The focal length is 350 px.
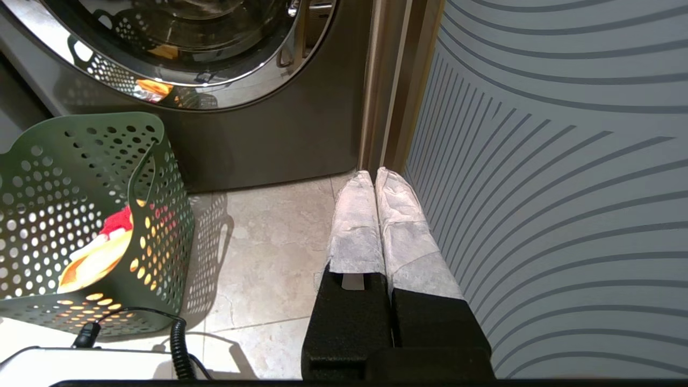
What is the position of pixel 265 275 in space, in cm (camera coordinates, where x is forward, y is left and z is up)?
(82.8, 19.4, -20.4)

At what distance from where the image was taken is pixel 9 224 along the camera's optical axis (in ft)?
2.002

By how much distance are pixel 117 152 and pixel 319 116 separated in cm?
45.9

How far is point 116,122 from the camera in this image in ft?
2.365

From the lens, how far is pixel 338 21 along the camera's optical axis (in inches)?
26.18

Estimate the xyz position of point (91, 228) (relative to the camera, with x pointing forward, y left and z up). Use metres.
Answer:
(0.801, 0.597, -0.091)

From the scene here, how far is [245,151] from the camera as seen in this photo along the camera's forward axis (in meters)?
0.860

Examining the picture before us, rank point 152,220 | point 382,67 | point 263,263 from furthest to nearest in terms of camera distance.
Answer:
1. point 263,263
2. point 152,220
3. point 382,67

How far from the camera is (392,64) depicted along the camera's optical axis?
277 millimetres

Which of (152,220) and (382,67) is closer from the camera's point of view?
(382,67)

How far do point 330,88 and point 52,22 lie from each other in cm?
49.4

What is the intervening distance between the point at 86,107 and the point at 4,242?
289 mm

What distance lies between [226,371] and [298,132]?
0.543 m

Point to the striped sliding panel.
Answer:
[537,162]

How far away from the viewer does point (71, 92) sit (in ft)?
2.207

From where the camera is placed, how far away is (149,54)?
64.1 centimetres

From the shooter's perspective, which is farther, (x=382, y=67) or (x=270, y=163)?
(x=270, y=163)

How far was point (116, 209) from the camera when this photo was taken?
85.9 centimetres
